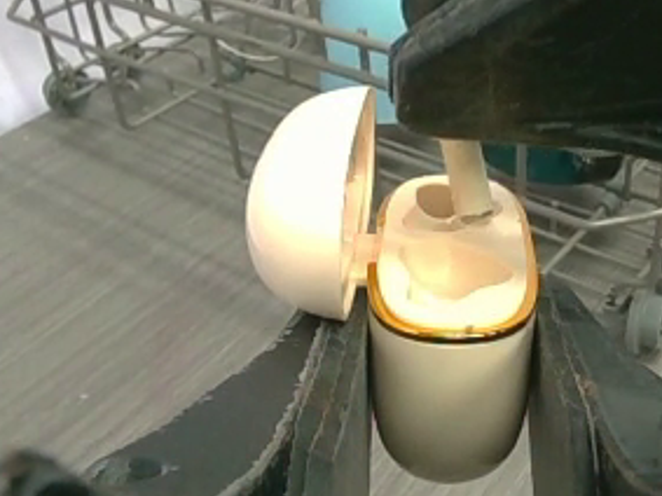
nearest pick (the point at (607, 443), the point at (483, 267)) - the point at (607, 443)
depth of the cream-white charging case at (450, 331) - 11.2 cm
nearer to lens (the point at (87, 450) / the point at (541, 8)) - the point at (541, 8)
camera range to the point at (136, 405) - 46.8 cm
distance between the cream-white charging case at (450, 331) and the point at (87, 450) - 36.9 cm
camera range to the point at (209, 487) - 7.0 cm
estimated depth of the point at (242, 436) - 8.6 cm
